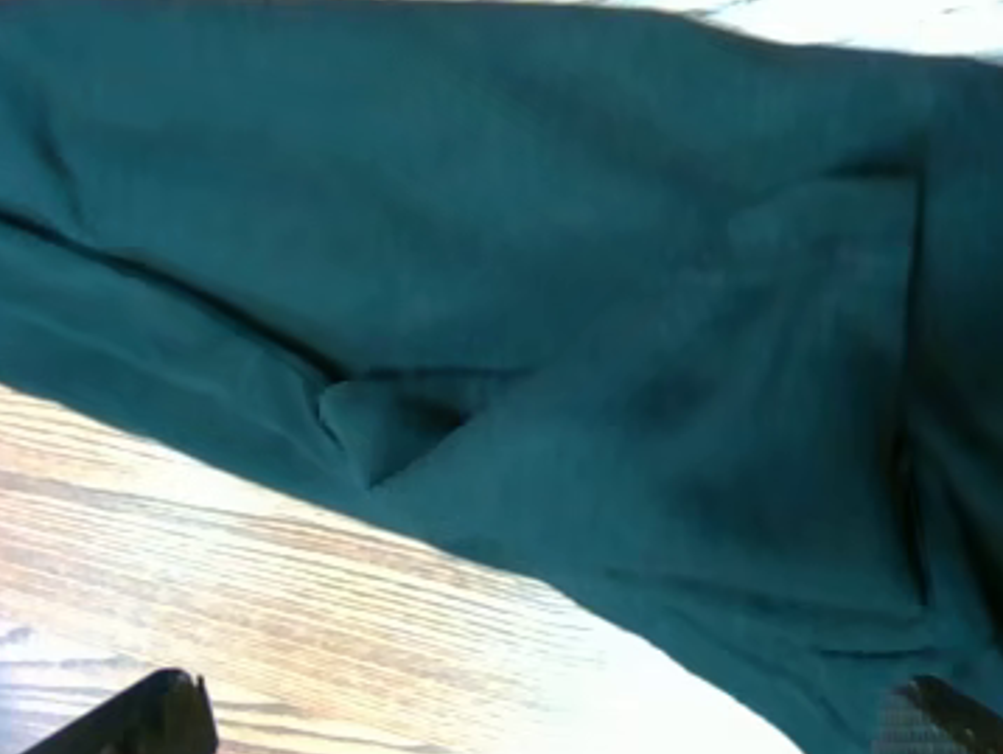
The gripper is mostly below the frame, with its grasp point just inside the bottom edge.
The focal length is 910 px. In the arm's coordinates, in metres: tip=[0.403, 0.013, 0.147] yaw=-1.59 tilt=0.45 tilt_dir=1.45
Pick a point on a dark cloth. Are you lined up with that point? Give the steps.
Dark cloth: pixel (895, 360)
Where the gripper would land: (789, 359)
Offset right in the picture: about 0.021 m
Offset up in the picture: about 0.002 m
Picture right, in the arm's axes = (cos(yaw), sin(yaw)) = (cos(-1.59), sin(-1.59)) = (-0.019, -1.000)
Picture up, in the arm's axes = (-sin(yaw), cos(yaw)) = (1.000, -0.019)
Move = offset right * picture right + offset up * picture up = 0.021 * (-0.019, -1.000) + 0.002 * (1.000, -0.019) = (0.002, -0.021) m
Goal = tip + move = (0.403, 0.013) + (0.002, -0.021) = (0.405, -0.008) m
Length of the move = sqrt(0.002^2 + (-0.021)^2) = 0.021 m
Lined up (within 0.02 m)? 0.021 >= 0.02, so no
